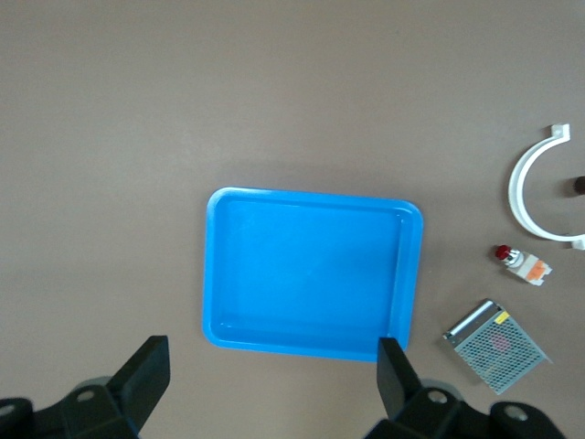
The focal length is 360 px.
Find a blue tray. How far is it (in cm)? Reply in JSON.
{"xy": [312, 272], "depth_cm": 58.6}
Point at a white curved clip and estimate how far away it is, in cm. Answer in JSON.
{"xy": [561, 134], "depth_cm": 52.6}
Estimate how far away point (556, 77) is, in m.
0.535
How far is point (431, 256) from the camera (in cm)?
57.8
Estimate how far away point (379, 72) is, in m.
0.543
